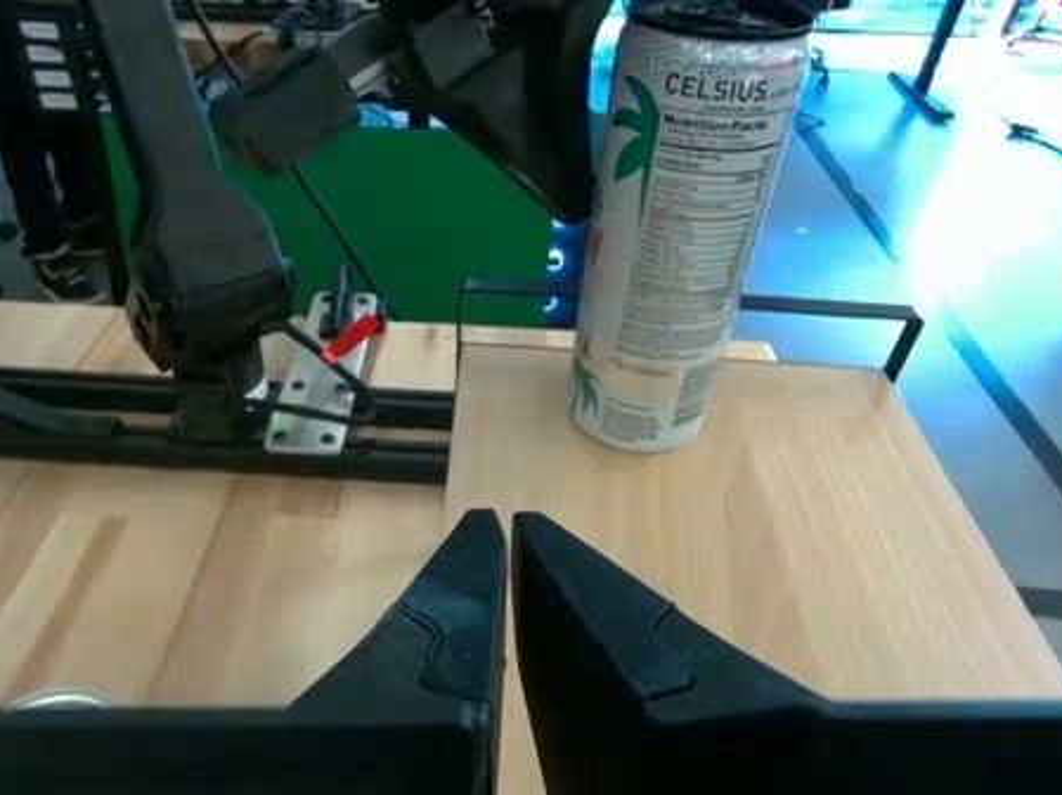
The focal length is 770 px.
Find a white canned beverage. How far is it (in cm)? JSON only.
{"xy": [713, 60], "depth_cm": 21.8}
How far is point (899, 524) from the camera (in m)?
0.281
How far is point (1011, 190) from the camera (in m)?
3.061
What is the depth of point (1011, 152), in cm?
337.9
